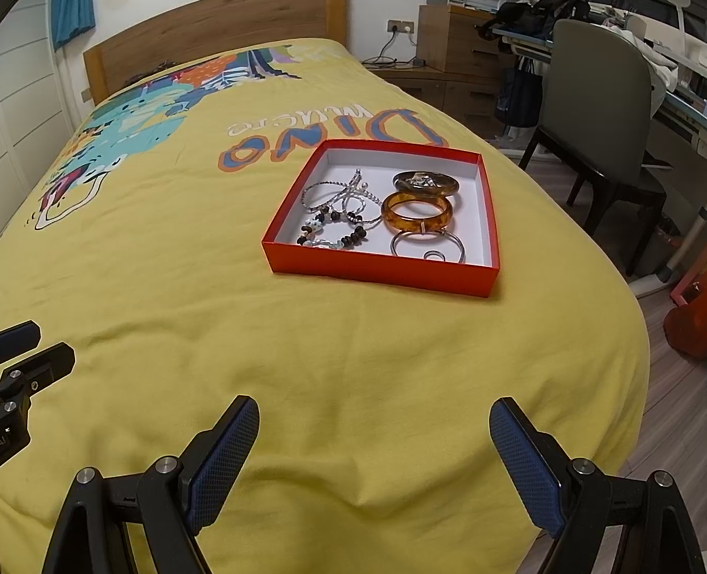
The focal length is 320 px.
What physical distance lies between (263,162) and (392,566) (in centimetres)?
48.4

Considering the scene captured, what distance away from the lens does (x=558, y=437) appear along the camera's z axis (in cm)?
19.2

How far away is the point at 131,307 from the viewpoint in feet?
0.875

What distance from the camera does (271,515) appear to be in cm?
13.7

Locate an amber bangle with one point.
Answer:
(417, 212)

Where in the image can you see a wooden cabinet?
[449,29]

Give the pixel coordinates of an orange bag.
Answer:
[706,302]

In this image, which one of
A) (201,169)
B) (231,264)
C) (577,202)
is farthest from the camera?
(577,202)

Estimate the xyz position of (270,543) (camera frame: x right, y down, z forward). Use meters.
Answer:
(-0.049, 0.139, 0.128)

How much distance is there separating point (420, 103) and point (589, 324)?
0.640 metres

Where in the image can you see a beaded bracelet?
(333, 230)

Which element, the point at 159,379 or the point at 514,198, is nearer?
the point at 159,379

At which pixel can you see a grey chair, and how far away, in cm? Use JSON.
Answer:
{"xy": [598, 101], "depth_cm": 57.2}

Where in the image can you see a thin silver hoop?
(427,244)

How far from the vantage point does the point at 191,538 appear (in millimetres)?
45

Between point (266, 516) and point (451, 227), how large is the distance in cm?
30.3

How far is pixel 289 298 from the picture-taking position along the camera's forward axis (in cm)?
26.2

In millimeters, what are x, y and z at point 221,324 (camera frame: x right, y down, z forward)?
(-110, 29, 247)

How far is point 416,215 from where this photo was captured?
33.2cm

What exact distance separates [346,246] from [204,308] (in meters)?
0.146

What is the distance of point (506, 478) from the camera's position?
0.175 meters

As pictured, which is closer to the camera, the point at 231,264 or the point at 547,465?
the point at 547,465

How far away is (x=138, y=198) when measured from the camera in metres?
0.408
